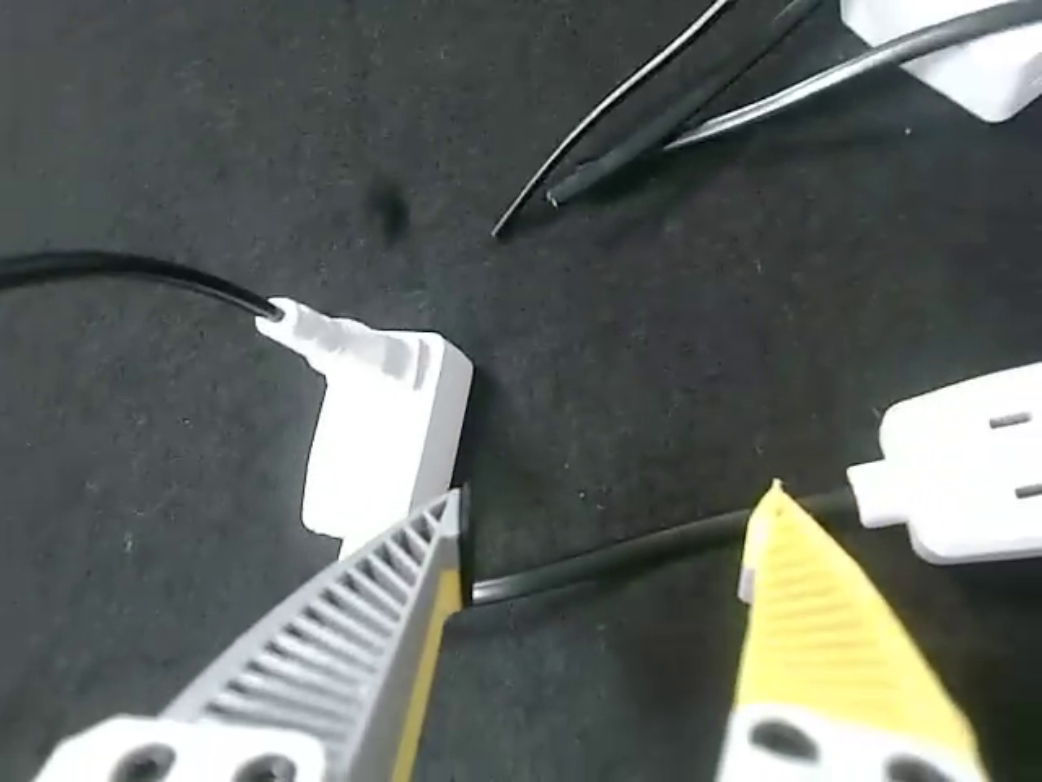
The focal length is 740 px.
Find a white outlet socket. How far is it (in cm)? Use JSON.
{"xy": [969, 473], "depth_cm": 12.3}
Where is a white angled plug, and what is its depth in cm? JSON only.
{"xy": [383, 430], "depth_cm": 16.4}
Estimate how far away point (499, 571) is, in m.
0.164
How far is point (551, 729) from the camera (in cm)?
14.9
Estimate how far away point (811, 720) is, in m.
0.074
